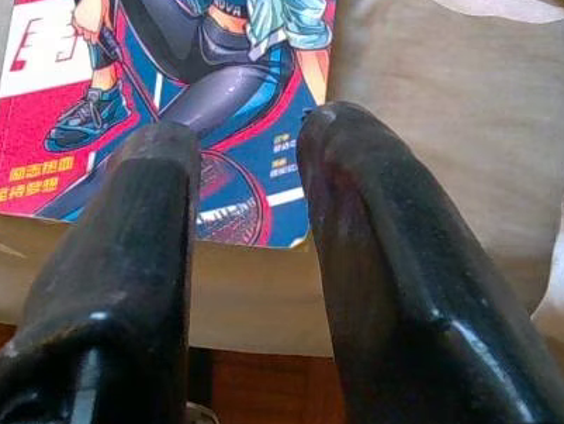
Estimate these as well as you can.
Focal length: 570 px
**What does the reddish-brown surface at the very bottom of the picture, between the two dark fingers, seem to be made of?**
Wood, by the look of it

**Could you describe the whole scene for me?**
Two shiny black gripper fingers reach in from the bottom of the view toward a colorful illustrated cover lying on a beige surface. The cover shows a cartoon figure in dark leggings and sneakers, with a racket and some yellow and white Chinese characters on a red and blue background. A strip of reddish-brown surface shows at the bottom, below the beige one.

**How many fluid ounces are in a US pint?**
16 fluid ounces

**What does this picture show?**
A gripper's two glossy black fingers are held over a brightly colored comic-style book on a beige surface.

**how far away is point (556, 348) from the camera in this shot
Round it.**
10 inches

